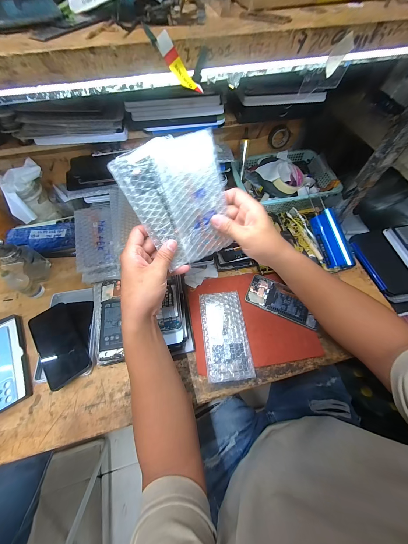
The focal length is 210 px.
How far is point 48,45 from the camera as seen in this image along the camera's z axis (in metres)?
0.14

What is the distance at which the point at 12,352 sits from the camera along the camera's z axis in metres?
0.40

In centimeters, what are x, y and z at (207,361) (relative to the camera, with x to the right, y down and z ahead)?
(0.7, 16.9, 38.8)

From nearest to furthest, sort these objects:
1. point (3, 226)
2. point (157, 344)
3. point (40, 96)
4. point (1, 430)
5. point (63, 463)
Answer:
point (40, 96), point (157, 344), point (1, 430), point (3, 226), point (63, 463)

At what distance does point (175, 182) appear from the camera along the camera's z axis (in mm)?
276

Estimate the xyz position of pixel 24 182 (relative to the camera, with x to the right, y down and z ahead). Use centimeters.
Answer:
(-40.4, -20.1, 46.1)

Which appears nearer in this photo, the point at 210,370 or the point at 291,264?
the point at 291,264

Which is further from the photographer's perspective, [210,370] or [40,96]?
[210,370]

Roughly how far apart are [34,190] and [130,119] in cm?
29.0

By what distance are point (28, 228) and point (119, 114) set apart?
342mm

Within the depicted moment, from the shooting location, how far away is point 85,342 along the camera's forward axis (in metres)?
0.40

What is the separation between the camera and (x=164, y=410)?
0.29 m

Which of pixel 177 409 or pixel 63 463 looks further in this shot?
pixel 63 463

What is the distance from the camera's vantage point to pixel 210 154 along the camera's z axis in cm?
28.4

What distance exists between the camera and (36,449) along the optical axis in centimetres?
32.9

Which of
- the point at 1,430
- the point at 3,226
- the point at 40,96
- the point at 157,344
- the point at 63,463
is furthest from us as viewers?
the point at 63,463

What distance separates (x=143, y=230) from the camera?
301 millimetres

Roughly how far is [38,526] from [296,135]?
4.788 ft

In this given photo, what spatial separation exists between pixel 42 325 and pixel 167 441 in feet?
1.07

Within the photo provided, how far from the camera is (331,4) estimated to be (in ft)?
0.60

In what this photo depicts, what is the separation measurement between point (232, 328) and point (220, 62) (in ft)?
1.25

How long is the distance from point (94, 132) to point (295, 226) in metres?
0.50

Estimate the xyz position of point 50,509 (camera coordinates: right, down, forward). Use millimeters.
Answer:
(-527, 818, 705)
